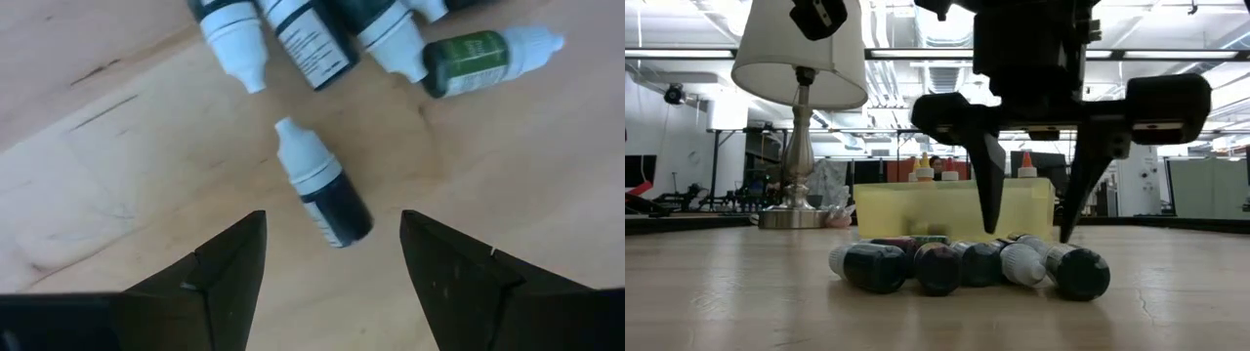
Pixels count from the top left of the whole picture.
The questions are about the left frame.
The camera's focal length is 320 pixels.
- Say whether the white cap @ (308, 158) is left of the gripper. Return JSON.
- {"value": true}
